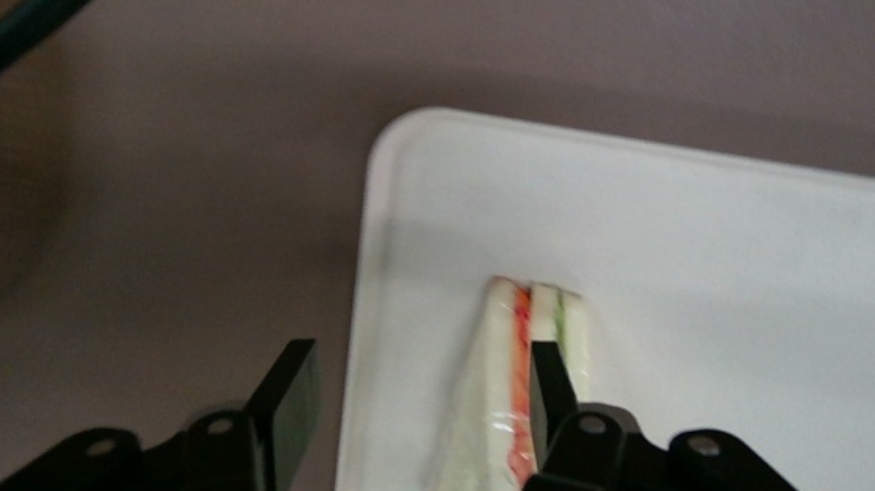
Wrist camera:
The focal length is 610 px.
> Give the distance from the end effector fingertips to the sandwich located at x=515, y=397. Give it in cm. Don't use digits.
sixteen centimetres
